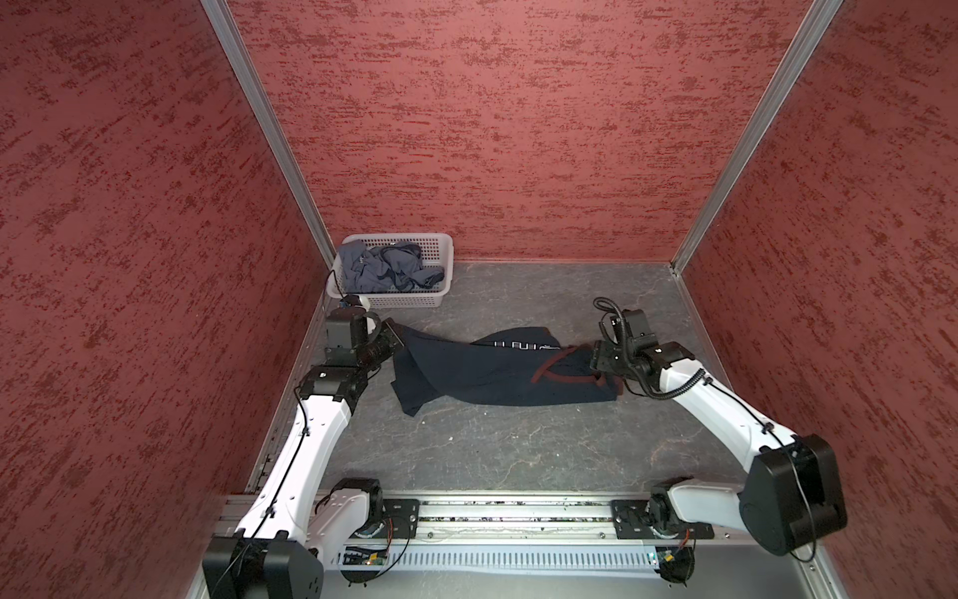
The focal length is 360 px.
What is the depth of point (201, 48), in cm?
70.8
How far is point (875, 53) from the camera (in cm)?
64.3
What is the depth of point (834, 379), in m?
0.709
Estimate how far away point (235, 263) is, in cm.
80.0
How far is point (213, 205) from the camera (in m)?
0.735
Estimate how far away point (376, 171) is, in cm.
100.8
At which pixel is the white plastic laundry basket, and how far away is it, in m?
(437, 249), 1.204 m
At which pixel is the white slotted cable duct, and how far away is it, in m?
(400, 559), 0.708 m
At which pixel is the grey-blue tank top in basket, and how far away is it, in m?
(364, 266), 1.108 m
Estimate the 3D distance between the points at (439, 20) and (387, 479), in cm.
97.8
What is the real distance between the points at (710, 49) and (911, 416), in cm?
78.3
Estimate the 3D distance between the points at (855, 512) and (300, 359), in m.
1.300
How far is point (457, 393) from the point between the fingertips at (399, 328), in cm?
23.9
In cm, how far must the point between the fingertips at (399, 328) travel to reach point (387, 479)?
33.7
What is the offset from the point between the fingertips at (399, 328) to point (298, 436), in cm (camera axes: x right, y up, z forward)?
-5.0, -11.4, -33.2
